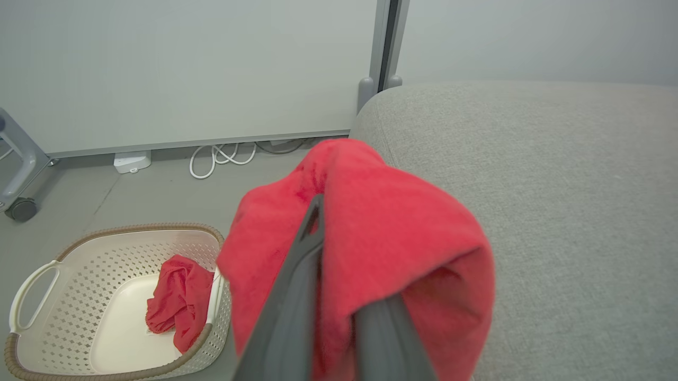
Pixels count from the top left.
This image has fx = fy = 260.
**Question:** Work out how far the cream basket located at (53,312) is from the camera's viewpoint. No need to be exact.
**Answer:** Approx. 0.38 metres

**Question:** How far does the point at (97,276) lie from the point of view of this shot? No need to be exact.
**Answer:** Approx. 0.47 metres

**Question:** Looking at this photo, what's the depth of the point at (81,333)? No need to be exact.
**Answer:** Approx. 0.42 metres

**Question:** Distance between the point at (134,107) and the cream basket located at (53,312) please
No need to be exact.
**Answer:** Approx. 0.49 metres

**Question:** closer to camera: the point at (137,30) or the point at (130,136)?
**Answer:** The point at (137,30)

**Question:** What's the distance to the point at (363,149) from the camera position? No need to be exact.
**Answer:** Approx. 0.10 metres

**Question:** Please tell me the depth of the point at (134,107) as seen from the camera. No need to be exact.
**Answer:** Approx. 0.64 metres

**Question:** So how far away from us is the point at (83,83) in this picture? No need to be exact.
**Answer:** Approx. 0.58 metres

